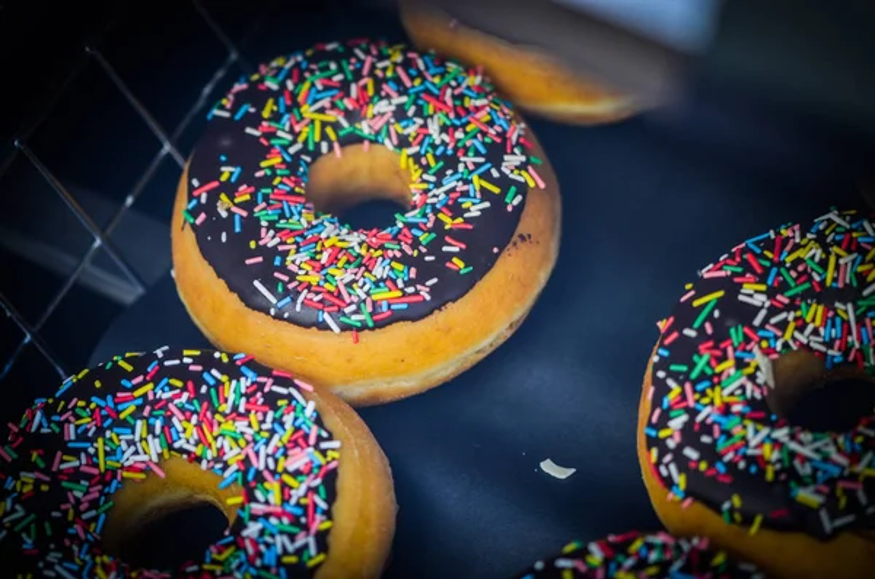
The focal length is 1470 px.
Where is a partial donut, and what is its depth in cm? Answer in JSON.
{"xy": [347, 271], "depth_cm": 33.7}
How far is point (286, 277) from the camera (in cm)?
33.5
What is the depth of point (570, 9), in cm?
26.3
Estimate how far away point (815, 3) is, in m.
0.250
